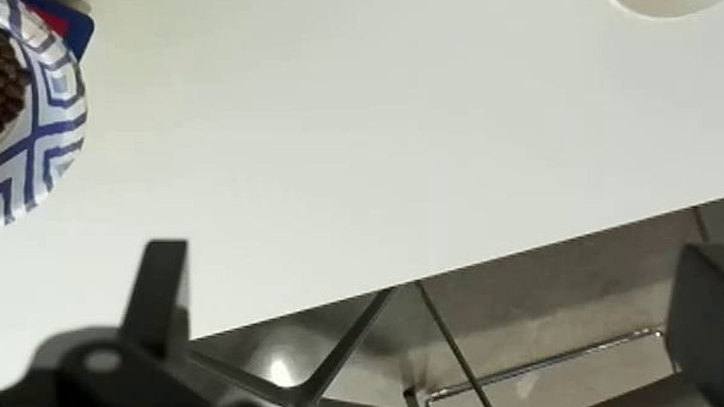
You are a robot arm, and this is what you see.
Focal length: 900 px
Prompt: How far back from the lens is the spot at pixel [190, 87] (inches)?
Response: 20.2

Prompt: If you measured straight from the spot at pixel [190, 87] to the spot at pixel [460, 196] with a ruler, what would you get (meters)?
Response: 0.215

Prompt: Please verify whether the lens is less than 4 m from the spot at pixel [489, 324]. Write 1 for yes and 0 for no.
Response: 1

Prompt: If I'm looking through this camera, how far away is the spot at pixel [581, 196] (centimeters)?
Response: 66.4

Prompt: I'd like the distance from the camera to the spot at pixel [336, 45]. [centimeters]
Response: 52.2

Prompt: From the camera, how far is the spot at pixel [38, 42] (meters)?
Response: 0.382

